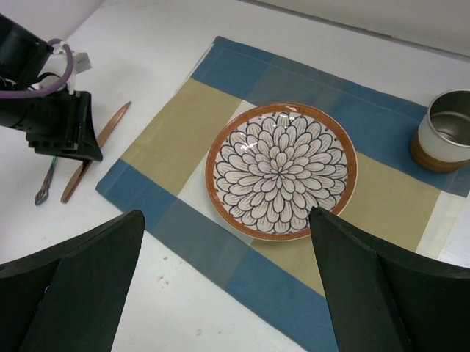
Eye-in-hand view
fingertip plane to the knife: 12.3 inches
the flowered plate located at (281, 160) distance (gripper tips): 11.3 inches
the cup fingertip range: 12.2 inches
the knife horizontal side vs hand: left
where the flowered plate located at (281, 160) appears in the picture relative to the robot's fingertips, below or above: above
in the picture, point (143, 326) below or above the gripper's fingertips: below
